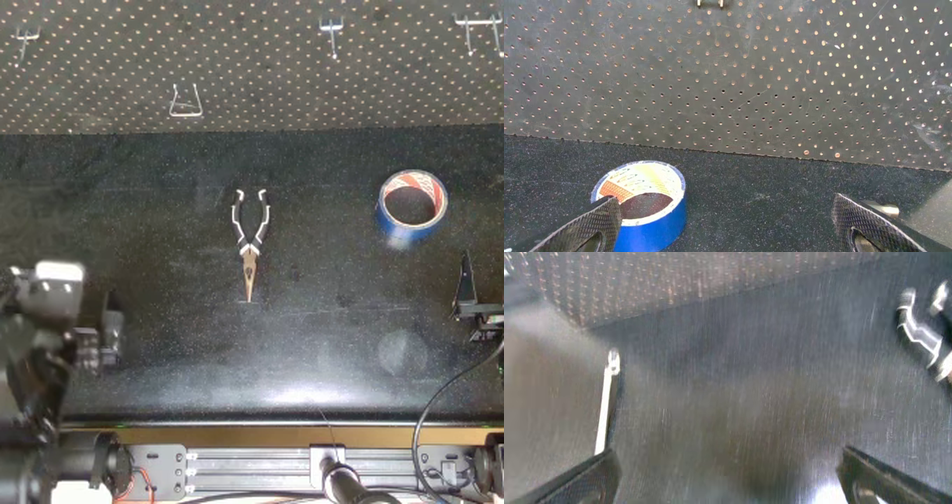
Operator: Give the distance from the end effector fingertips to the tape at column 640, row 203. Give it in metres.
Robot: 0.226 m
